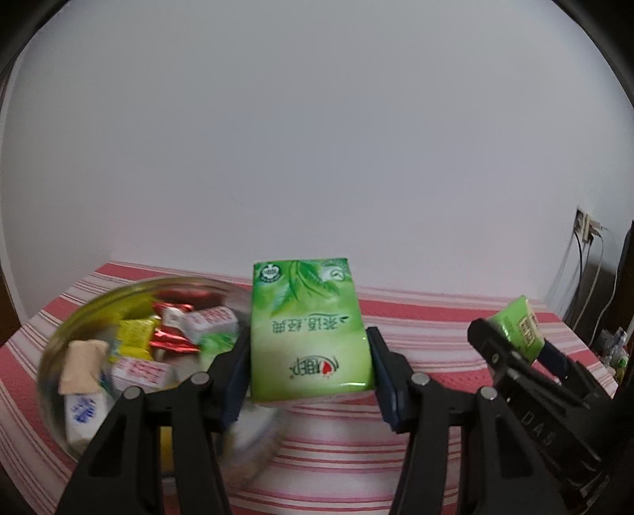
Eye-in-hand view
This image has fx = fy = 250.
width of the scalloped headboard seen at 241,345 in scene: not in view
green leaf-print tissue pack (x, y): 307,329
